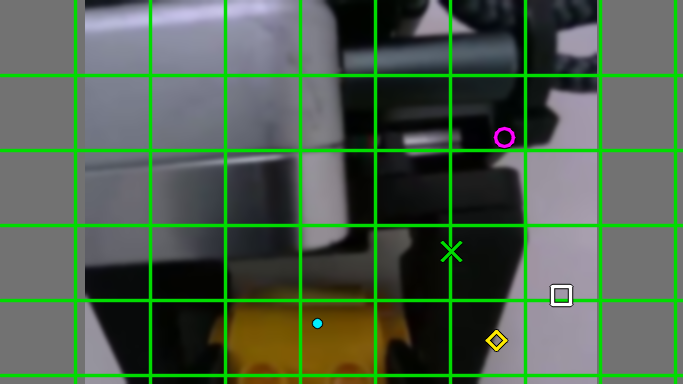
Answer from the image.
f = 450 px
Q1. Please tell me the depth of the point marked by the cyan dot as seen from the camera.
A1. around 9.4 centimetres

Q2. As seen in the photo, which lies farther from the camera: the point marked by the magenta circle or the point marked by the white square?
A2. the point marked by the white square

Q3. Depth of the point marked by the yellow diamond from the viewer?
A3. around 15.2 centimetres

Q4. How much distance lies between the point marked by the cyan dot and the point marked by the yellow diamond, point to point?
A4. around 8.5 centimetres

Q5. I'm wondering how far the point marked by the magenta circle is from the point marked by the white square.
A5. around 9.9 centimetres

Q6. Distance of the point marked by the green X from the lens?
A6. around 9.7 centimetres

